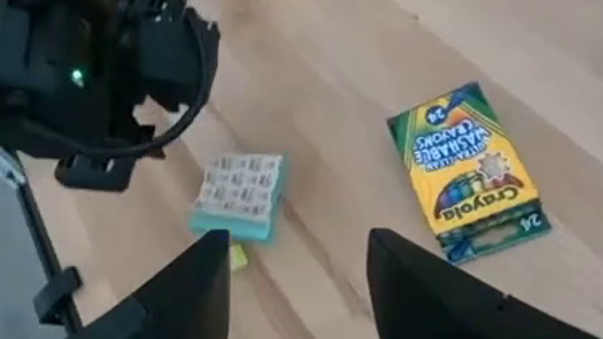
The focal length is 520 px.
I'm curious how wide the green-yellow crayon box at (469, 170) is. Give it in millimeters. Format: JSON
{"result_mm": 72}
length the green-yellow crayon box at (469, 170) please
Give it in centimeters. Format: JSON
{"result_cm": 11.6}
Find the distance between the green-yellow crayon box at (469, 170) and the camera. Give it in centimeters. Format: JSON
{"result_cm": 36.2}
